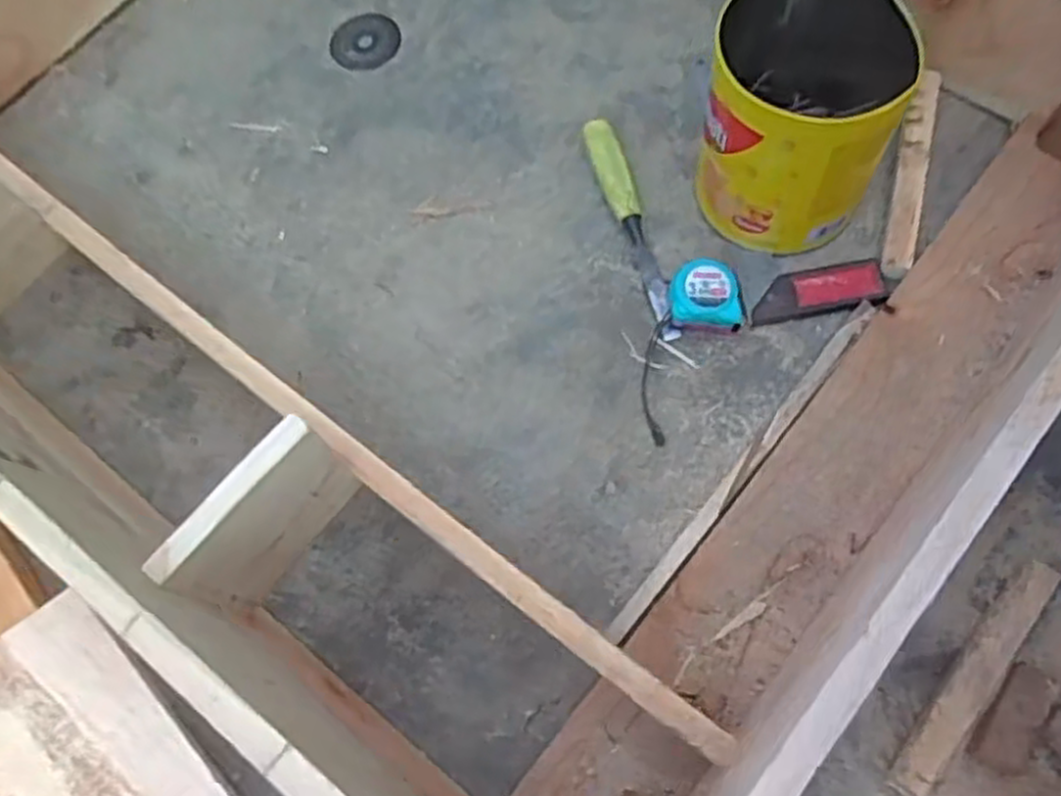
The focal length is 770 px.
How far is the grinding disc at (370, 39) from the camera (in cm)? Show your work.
Edges: (329, 42), (402, 42)
Actual size parallel to the image plane ~ 7.6 cm
Size in pixels = 402 - 329 = 73 px
Depth = focal length * actual size / size in pixels = 770 * 7.6 / 73 = 80.2 cm
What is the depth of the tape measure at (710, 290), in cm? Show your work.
Edges: (667, 295), (741, 295)
Actual size parallel to the image plane ~ 6.5 cm
Size in pixels = 741 - 667 = 74 px
Depth = focal length * actual size / size in pixels = 770 * 6.5 / 74 = 67.6 cm
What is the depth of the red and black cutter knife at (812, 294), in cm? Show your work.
Edges: (750, 310), (892, 286)
Actual size parallel to the image plane ~ 12.9 cm
Size in pixels = sqrt((892 - 750)**2 + (310 - 286)**2) = 144 px
Depth = focal length * actual size / size in pixels = 770 * 12.9 / 144 = 69.0 cm
